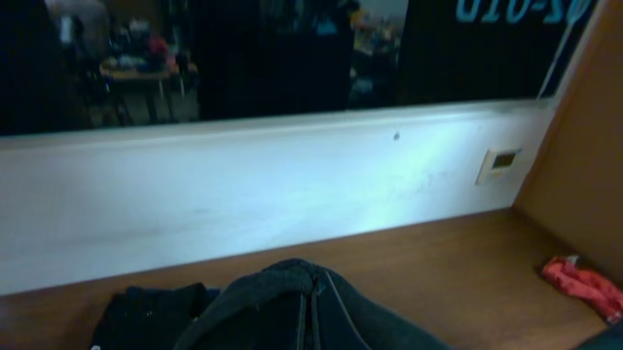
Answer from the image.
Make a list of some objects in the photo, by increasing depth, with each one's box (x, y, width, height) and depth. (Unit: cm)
1. black cloth: [92, 284, 126, 66], 59.1 cm
2. red cloth: [541, 258, 82, 67], 79.7 cm

